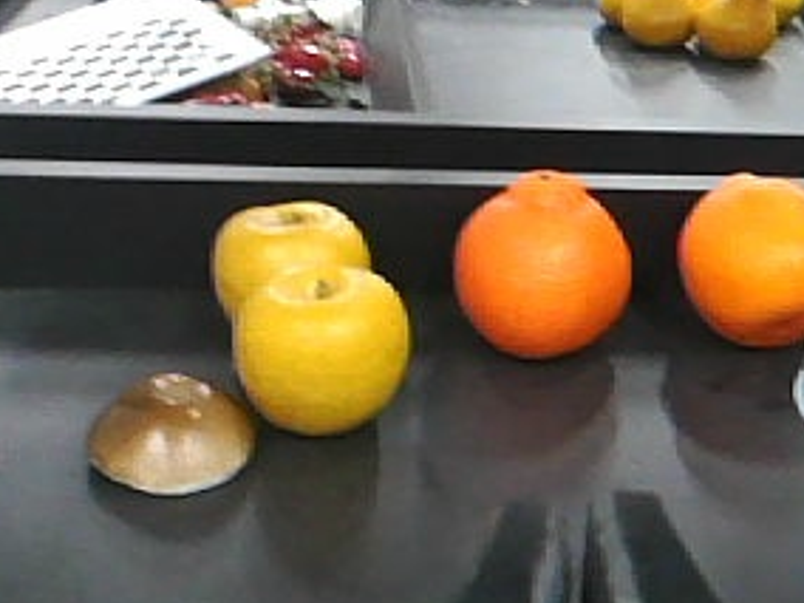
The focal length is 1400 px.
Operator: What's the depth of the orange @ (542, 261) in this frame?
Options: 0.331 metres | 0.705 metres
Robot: 0.705 metres
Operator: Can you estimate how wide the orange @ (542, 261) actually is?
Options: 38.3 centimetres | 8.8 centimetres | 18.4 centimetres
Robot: 8.8 centimetres
